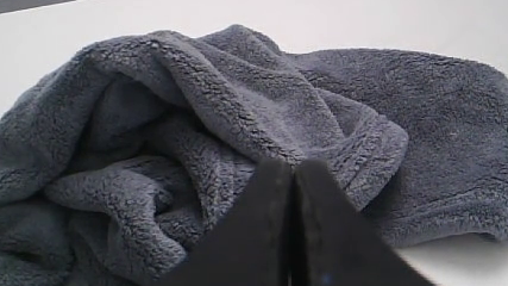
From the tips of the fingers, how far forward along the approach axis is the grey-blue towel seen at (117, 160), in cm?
17.3 cm
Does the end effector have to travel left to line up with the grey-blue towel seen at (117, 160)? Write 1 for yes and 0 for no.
1
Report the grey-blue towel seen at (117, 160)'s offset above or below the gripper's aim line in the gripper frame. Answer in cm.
down by 8.0 cm
